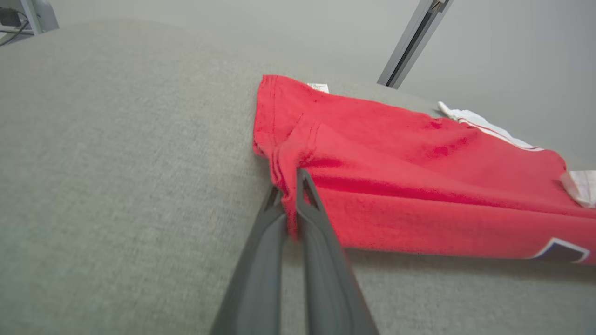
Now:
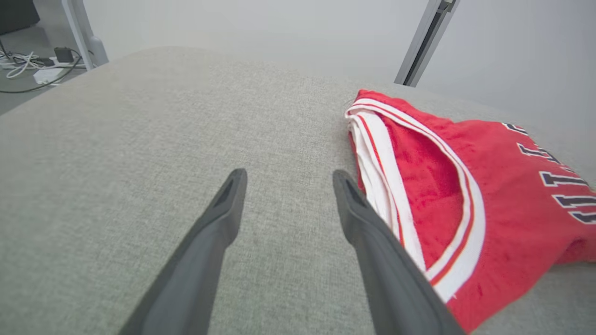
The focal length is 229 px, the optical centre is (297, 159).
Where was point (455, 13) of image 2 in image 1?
[446, 14]
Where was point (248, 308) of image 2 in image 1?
out of view
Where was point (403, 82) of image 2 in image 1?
[386, 82]
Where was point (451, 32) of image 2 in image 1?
[439, 34]
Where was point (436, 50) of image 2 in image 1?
[423, 51]
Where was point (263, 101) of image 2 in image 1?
[231, 100]
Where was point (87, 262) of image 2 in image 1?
out of view
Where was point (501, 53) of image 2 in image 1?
[485, 61]
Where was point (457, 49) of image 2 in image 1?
[443, 53]
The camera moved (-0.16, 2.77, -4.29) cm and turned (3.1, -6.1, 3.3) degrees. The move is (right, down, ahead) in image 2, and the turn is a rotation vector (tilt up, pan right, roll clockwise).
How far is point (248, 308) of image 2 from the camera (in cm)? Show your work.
Match in image 1: out of view, so can't triangulate
Estimated depth ≈ 12.0 cm
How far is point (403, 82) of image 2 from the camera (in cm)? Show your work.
Match in image 1: (386, 82)
Lens distortion: small
Corrected for the turn = (386, 82) rotated by (-3.1, 6.1, -3.3) degrees = (409, 86)
Parallax in x = 409 - 403 = 6 px, too small to triangulate
Estimated depth ≈ 70.5 cm
